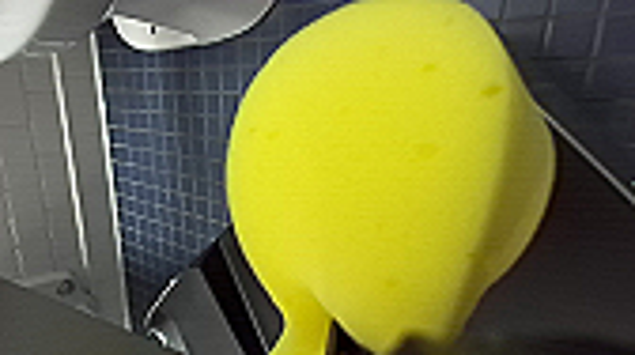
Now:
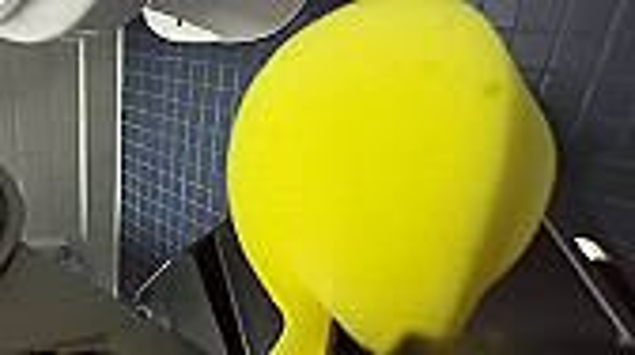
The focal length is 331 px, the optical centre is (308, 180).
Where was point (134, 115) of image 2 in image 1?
[121, 134]
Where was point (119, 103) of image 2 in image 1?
[103, 125]
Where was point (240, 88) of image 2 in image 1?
[225, 89]
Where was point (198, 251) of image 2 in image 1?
[205, 262]
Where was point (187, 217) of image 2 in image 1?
[191, 232]
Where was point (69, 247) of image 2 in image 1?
[73, 280]
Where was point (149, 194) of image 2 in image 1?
[145, 213]
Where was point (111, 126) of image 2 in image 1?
[97, 149]
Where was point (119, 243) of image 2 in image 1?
[123, 269]
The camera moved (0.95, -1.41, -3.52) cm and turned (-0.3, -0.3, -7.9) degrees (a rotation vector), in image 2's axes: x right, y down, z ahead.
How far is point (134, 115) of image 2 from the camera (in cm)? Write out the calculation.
Same point in image 1: (121, 134)
Lens distortion: small
Without the rotation = (121, 134) rotated by (0.3, 0.3, 7.9) degrees = (131, 107)
Disparity in y = 107 - 115 = -8 px, too small to triangulate
Depth by eye ≈ 99.7 cm
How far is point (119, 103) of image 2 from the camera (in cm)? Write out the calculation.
Same point in image 1: (103, 125)
Lens distortion: small
Without the rotation = (103, 125) rotated by (0.3, 0.3, 7.9) degrees = (115, 96)
Disparity in y = 96 - 103 = -7 px, too small to triangulate
Depth by eye ≈ 102.9 cm
